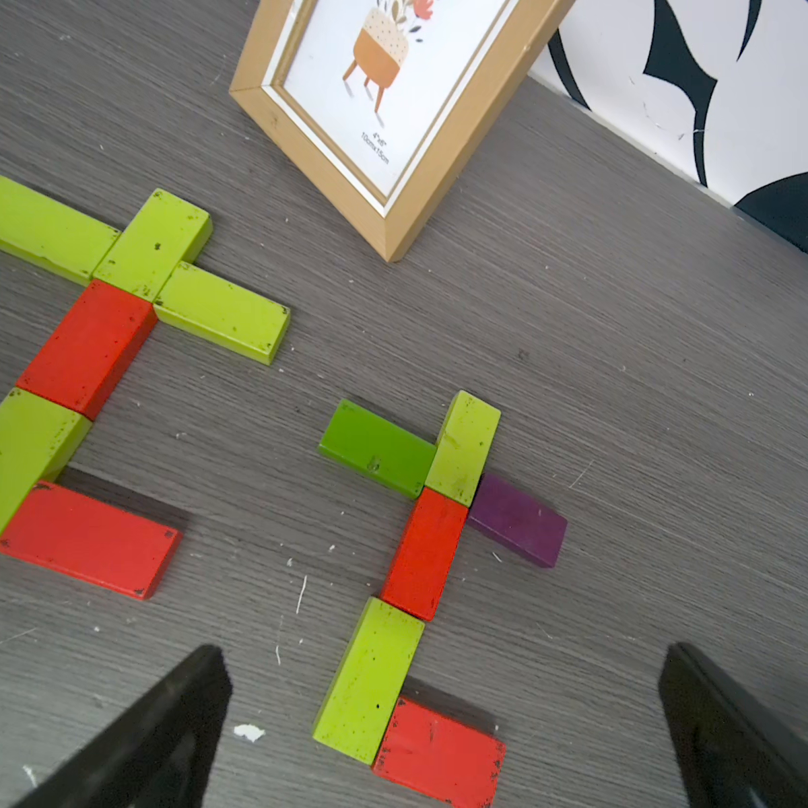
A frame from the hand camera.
gripper advance needed to reach the lime green rectangular block @ (357, 705)	6.6 cm
the purple block @ (506, 512) left-right relation to gripper	right
sideways and up-down gripper shift to the lime green rectangular block @ (357, 705)	4.5 cm to the left / 11.9 cm down
gripper advance to level with the purple block @ (506, 512)	14.5 cm
gripper advance to level with the red block @ (79, 536)	8.5 cm
